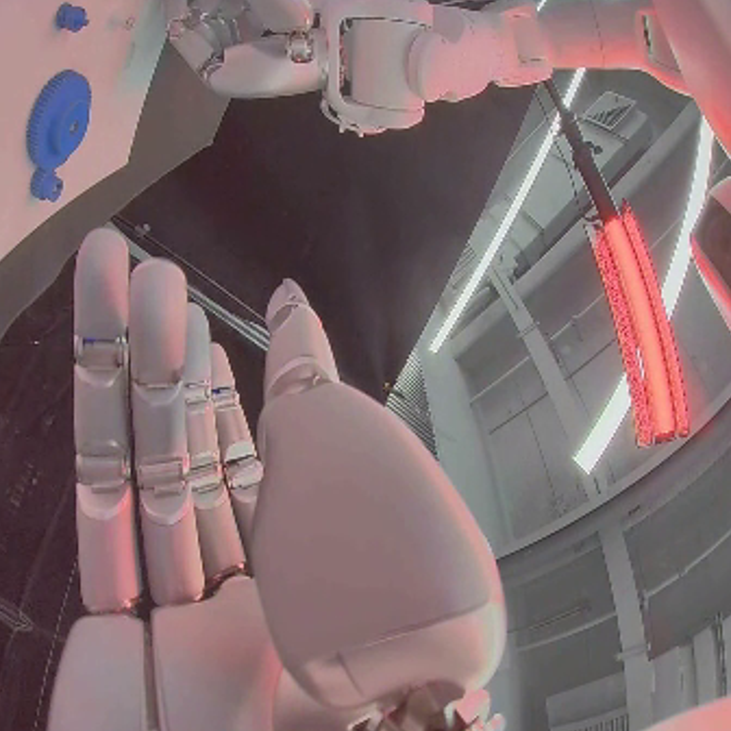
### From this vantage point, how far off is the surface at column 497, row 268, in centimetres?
263.5 cm

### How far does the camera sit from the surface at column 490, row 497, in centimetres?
230.0 cm

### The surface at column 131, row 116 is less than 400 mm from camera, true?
yes

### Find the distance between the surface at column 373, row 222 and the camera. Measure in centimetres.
121.6 cm

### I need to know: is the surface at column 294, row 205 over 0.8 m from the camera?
yes

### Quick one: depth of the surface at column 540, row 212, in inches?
123.4 in

